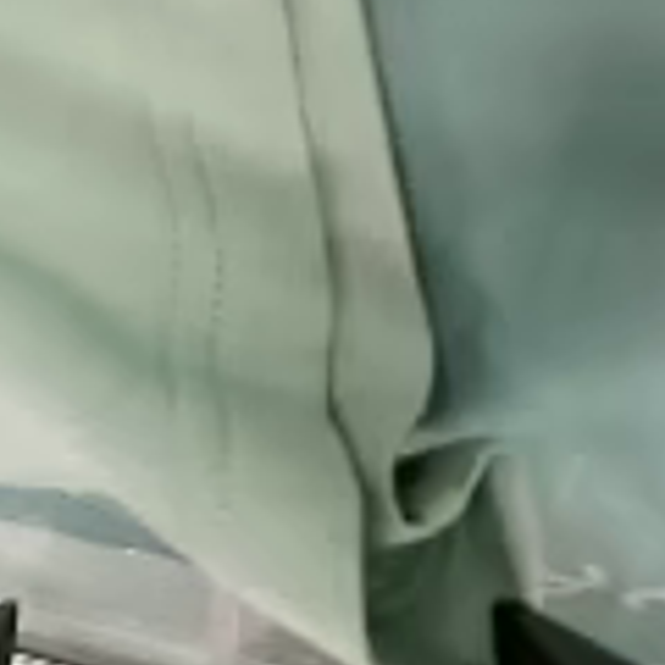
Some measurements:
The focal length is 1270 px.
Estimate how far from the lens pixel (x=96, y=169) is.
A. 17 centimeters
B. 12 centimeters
A
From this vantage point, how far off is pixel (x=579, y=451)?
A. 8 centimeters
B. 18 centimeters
B
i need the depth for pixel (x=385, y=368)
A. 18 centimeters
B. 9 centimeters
A
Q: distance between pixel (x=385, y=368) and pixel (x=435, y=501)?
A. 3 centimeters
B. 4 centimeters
A
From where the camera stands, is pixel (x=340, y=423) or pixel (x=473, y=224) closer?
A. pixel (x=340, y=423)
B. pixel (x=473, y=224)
B
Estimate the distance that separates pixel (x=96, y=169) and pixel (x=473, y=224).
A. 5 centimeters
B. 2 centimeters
A
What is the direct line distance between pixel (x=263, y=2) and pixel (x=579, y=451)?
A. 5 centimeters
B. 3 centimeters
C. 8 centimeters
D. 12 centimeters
C
